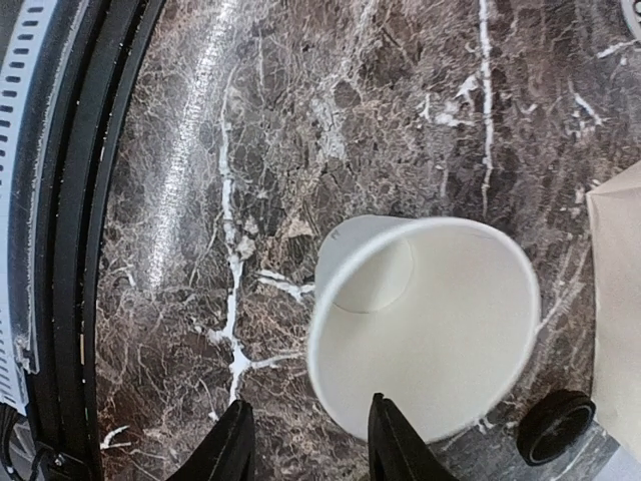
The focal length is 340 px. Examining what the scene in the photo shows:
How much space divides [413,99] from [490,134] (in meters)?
0.059

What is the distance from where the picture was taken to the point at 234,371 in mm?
227

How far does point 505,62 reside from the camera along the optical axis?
188 millimetres

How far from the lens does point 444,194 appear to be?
20.7 cm

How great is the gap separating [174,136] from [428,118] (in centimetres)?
15.5

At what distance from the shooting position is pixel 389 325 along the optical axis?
182 millimetres

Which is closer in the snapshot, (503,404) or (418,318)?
(418,318)

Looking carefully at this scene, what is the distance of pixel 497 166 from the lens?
205 mm

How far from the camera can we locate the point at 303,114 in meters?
0.191

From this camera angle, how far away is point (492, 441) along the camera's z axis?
10.54 inches

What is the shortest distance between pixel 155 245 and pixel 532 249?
265 millimetres

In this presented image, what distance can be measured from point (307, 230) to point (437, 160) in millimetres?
93

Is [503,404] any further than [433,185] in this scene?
Yes

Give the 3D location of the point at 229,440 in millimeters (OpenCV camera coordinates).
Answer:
(-19, 47, 70)

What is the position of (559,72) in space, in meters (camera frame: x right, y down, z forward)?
(0.188, -0.128, 0.191)

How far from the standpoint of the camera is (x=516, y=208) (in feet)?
0.698

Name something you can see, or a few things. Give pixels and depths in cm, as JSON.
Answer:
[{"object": "white paper cup", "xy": [431, 342], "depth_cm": 15.2}]

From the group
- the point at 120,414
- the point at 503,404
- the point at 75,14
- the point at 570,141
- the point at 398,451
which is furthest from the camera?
the point at 503,404
